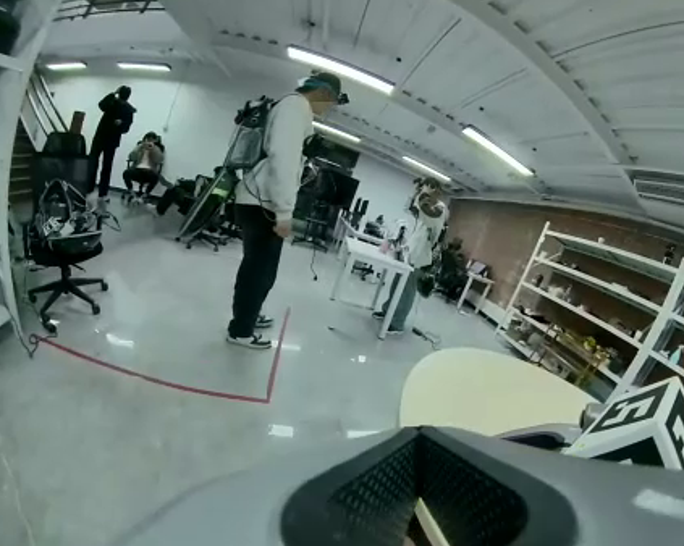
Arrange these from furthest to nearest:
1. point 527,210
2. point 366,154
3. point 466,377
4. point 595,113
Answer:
point 366,154
point 527,210
point 595,113
point 466,377

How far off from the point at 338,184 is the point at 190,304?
4.133m

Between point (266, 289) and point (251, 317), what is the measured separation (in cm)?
21.0

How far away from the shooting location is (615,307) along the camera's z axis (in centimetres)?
176.4

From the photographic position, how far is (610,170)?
5.817 feet

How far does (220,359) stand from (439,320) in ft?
9.337

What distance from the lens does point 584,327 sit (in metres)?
2.099

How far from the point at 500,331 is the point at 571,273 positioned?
4.492 feet

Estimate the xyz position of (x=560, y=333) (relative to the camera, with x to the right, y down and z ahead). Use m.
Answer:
(2.520, 0.659, 2.042)

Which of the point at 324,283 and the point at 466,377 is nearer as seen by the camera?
the point at 466,377

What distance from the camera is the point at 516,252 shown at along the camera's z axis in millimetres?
3857

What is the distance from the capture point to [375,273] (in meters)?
4.546

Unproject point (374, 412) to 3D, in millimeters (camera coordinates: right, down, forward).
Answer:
(160, 839, 1313)

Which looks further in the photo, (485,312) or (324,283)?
(485,312)

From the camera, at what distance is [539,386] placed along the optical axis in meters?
0.615

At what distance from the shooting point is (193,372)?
4.274 feet

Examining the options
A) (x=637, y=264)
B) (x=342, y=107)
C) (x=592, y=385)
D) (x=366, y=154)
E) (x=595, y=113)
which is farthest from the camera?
(x=366, y=154)

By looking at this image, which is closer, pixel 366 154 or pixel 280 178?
pixel 280 178

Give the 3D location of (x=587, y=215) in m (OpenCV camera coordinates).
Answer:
(3.660, -1.077, 2.544)

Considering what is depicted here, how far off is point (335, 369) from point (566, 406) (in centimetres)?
142.8

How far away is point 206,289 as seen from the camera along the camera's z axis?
7.604ft

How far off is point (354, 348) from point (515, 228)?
4.232 metres

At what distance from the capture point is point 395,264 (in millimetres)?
2096
